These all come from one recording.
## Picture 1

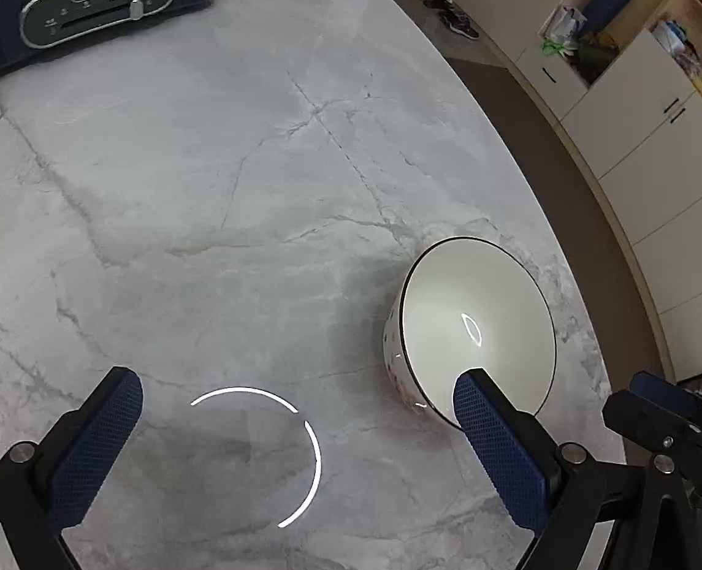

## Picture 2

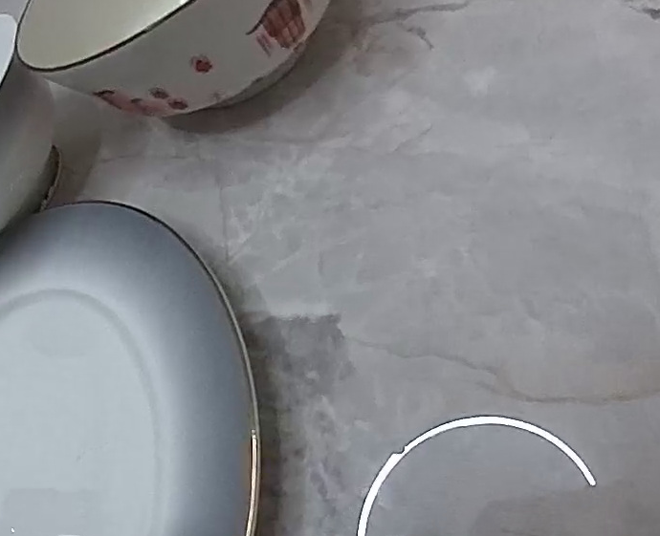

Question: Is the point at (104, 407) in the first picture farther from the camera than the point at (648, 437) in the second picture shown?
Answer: Nope

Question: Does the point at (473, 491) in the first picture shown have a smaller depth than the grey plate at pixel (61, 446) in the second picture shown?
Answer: Nope

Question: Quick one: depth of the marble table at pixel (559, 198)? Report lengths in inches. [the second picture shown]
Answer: 5.4 in

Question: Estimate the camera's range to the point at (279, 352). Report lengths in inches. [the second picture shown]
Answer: 5.9 in

